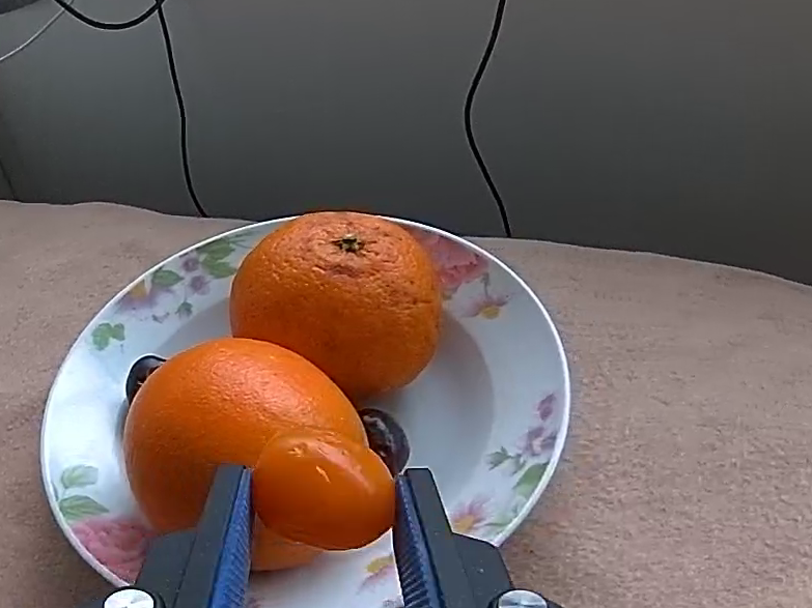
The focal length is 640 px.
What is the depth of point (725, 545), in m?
0.169
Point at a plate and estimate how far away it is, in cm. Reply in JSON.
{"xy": [527, 340], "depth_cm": 21.3}
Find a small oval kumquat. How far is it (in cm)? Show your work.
Position in the image: (319, 490)
Endpoints: (254, 487), (394, 494)
Apparent size = sqrt((394 - 254)**2 + (494 - 487)**2) = 140 px
Real size ~ 2.6 cm
Depth = focal length * real size / apparent size = 640 * 2.6 / 140 = 11.9 cm
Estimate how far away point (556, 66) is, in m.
0.357
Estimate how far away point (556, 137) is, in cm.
38.7
